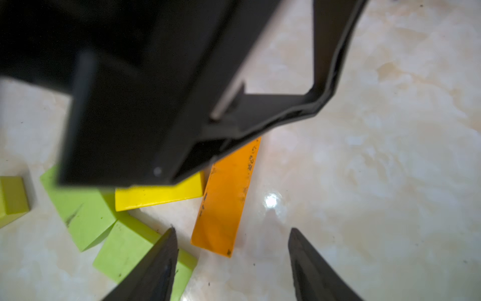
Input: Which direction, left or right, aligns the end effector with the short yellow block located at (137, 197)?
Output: Left.
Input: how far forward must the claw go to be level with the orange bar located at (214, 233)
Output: 1.2 cm.
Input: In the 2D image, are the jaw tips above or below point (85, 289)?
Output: Above.
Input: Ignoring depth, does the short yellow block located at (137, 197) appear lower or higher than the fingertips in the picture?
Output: Higher.
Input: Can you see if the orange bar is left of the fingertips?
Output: Yes.
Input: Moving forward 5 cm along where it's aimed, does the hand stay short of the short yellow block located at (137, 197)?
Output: No.
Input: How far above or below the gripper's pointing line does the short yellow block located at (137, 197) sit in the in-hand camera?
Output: Up 0.6 cm.
